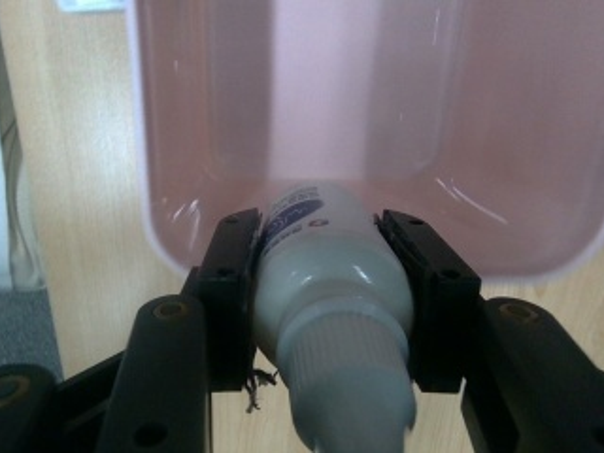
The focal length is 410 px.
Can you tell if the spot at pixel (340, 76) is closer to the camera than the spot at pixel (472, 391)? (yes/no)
no

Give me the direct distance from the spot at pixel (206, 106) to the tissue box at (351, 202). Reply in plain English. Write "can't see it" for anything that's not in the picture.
can't see it

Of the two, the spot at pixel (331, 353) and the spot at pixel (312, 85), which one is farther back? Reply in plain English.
The spot at pixel (312, 85), it's more distant.

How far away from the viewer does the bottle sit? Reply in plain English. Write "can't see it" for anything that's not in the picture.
0.073m, roughly.

